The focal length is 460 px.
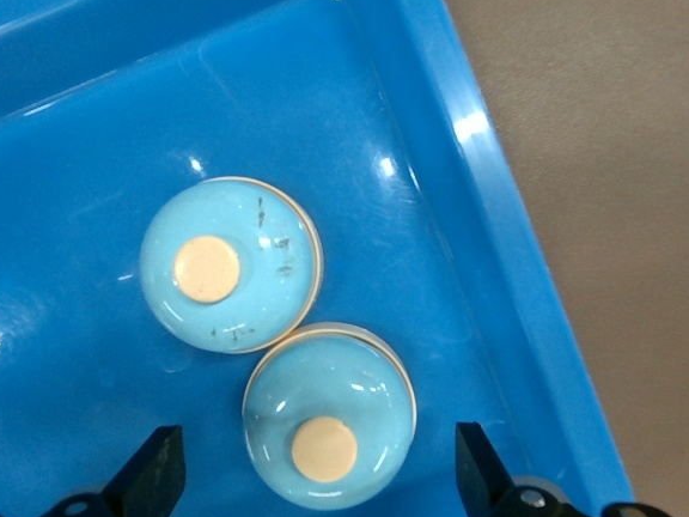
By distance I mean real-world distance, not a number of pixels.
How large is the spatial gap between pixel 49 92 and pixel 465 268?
0.556ft

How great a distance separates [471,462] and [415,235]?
0.085 m

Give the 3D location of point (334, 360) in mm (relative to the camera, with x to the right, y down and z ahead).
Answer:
(-3, 34, 155)

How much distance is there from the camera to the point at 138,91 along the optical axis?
0.180 metres

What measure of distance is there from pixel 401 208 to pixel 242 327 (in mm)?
75

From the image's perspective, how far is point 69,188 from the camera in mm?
182

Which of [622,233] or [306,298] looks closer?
[306,298]

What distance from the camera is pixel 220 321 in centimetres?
15.0

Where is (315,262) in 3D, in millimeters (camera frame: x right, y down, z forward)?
(-10, 2, 164)

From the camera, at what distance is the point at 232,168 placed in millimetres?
181

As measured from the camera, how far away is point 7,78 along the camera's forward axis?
6.33 inches

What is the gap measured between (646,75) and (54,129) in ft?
0.765

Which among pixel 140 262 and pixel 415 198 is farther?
pixel 415 198

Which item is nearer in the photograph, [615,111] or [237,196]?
[237,196]

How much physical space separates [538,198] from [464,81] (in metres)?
0.060

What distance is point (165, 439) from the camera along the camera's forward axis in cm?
13.7

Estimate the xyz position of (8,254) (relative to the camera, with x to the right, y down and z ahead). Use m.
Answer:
(-0.133, -0.002, 0.183)

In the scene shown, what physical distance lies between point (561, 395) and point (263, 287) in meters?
0.104

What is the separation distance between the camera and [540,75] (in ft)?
0.593

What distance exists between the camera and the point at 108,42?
16.2cm

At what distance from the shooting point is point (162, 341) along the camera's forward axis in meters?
0.183
